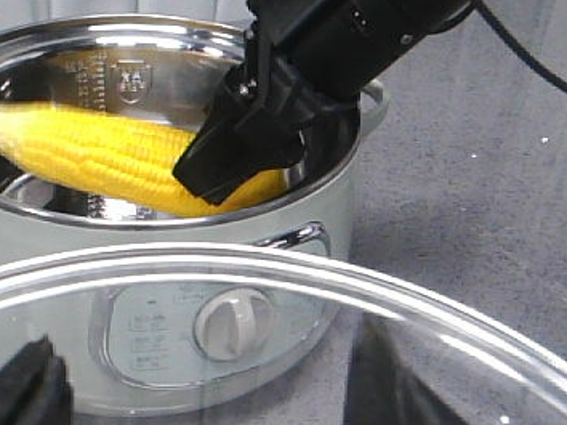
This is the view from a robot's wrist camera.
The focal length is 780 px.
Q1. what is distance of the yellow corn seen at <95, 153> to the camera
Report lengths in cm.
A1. 40.8

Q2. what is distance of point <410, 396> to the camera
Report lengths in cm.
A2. 10.3

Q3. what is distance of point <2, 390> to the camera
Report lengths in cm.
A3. 9.6

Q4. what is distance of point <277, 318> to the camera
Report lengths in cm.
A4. 37.8

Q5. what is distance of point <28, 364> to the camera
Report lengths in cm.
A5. 10.3

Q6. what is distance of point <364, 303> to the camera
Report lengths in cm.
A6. 20.6

